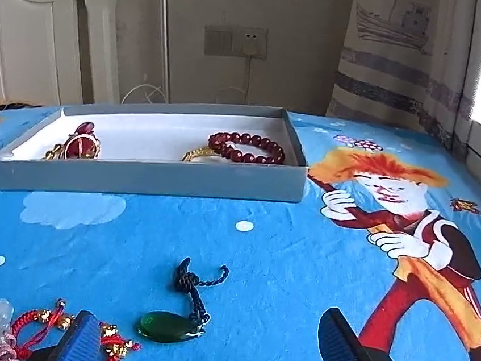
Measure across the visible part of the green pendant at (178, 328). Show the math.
True size: about 3.5 cm
Edges: (137, 323), (204, 332)
Apparent size = sqrt((204 - 137)^2 + (332 - 323)^2) = 68 px
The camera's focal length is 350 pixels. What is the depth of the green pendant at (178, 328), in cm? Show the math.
Distance = focal length * true size / apparent size = 350 * 3.5 / 68 = 18.0 cm
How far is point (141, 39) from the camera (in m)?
0.903
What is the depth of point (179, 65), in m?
0.934
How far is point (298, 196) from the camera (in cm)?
27.8
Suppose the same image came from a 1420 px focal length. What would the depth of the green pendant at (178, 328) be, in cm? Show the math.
Distance = focal length * true size / apparent size = 1420 * 3.5 / 68 = 73.1 cm
